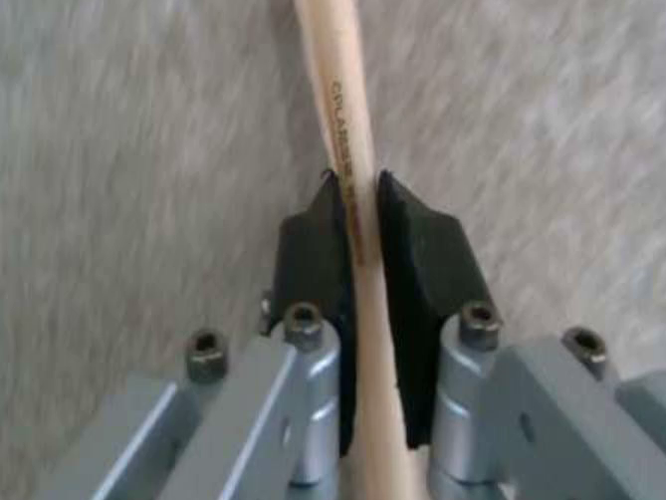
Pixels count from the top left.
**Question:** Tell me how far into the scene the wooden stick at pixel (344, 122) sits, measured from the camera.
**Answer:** 13.0 centimeters

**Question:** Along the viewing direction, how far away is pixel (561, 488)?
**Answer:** 6.9 centimeters

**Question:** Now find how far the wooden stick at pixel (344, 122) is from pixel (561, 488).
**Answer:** 8.5 centimeters

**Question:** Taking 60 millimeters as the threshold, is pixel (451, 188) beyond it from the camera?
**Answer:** yes

